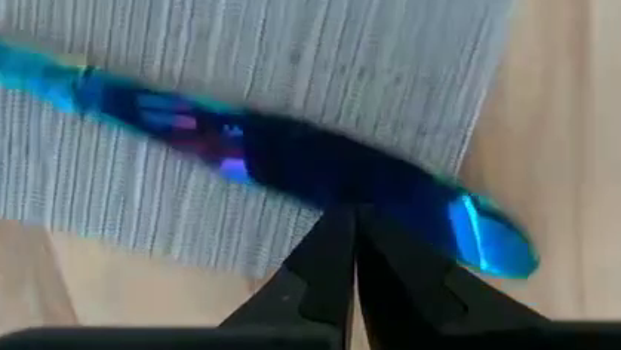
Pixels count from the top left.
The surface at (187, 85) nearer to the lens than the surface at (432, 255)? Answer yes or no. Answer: no
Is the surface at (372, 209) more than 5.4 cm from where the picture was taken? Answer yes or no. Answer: yes
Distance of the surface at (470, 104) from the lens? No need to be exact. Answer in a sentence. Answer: Its depth is about 11 cm.
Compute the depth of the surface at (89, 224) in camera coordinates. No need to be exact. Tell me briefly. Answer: Looks like 12 cm.
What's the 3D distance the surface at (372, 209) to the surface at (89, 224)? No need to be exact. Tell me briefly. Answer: roughly 7 cm
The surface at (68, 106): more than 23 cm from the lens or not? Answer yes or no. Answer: no
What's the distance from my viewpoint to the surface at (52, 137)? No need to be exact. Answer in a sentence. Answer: It's about 11 cm away.
